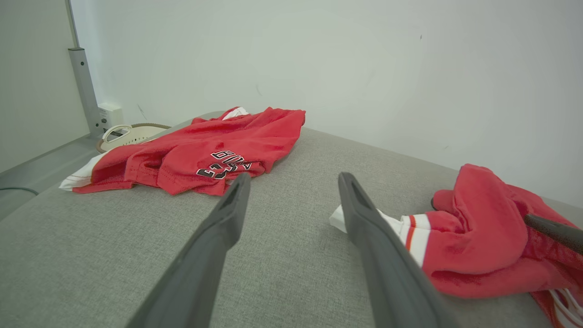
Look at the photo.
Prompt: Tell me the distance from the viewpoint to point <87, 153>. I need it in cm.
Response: approximately 71.2 centimetres

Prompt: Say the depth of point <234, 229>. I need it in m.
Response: approximately 0.086 metres

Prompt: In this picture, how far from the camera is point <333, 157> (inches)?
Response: approximately 14.2 inches

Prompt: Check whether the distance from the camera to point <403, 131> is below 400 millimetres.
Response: no

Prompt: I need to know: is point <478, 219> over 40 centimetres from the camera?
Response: no

